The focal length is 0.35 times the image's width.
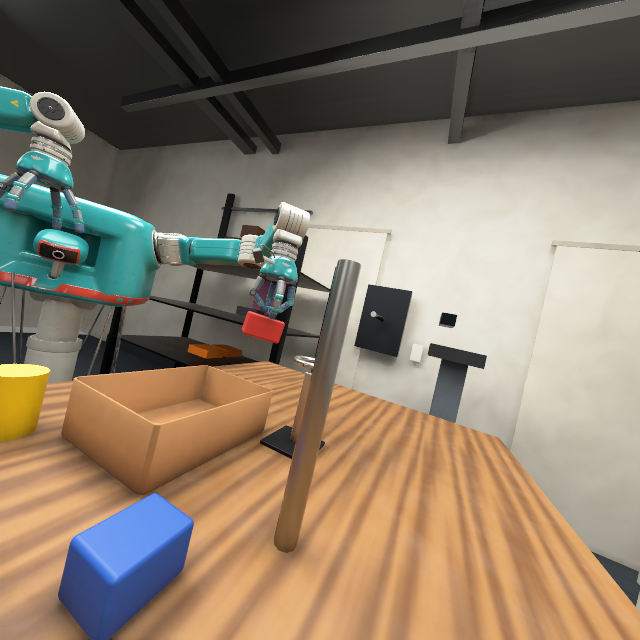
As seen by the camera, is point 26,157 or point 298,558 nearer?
point 298,558

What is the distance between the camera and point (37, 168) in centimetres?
51.1

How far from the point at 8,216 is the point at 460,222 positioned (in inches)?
106.73

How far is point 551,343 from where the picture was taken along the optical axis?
1902mm

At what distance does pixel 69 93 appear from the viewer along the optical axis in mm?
3288

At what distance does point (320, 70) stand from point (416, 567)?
2725 mm

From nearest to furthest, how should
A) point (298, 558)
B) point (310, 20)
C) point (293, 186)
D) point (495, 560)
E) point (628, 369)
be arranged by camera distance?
1. point (298, 558)
2. point (495, 560)
3. point (628, 369)
4. point (310, 20)
5. point (293, 186)

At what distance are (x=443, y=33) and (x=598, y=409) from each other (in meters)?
2.67

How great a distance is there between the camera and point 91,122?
382.7 centimetres

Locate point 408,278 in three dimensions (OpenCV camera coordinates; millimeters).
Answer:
(840, -394, 2406)

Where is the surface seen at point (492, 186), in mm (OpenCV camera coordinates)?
(1503, -1163, 2209)

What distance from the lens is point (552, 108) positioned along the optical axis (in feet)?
6.87

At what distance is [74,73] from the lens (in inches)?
115.10

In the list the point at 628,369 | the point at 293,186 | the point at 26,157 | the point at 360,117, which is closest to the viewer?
the point at 26,157

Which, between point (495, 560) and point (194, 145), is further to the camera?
point (194, 145)

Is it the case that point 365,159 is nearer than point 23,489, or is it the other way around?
point 23,489

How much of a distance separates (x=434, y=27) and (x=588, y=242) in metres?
1.85

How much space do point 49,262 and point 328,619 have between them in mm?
1060

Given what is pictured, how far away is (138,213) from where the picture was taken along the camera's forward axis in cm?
409.9

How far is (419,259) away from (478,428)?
1.54 meters

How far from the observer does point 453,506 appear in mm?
433

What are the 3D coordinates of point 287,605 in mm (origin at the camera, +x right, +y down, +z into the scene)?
(-29, 258, 229)

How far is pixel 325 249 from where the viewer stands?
2.69 m
